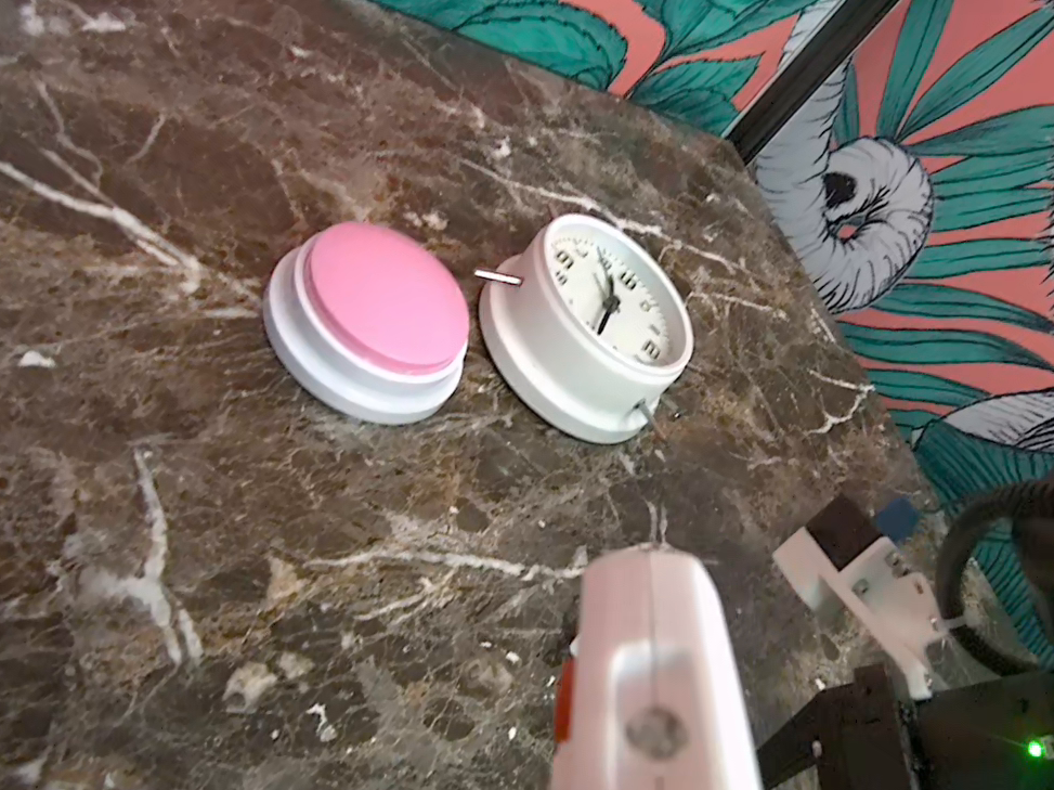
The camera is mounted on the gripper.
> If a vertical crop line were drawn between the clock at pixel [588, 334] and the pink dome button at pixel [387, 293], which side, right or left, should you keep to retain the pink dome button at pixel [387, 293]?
left
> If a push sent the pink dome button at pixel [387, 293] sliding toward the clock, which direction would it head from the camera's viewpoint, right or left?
right
